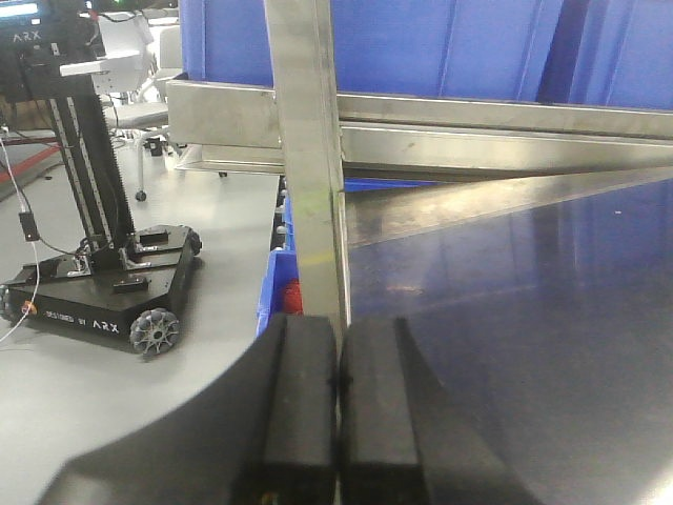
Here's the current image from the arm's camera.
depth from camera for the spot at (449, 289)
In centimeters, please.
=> 38.9
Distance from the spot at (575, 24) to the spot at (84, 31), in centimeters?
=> 123.8
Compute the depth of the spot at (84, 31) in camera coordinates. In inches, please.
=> 55.0
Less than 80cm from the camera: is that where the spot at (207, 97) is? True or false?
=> True.
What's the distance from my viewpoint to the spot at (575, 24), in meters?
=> 0.649
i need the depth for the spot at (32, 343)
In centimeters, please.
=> 169.4
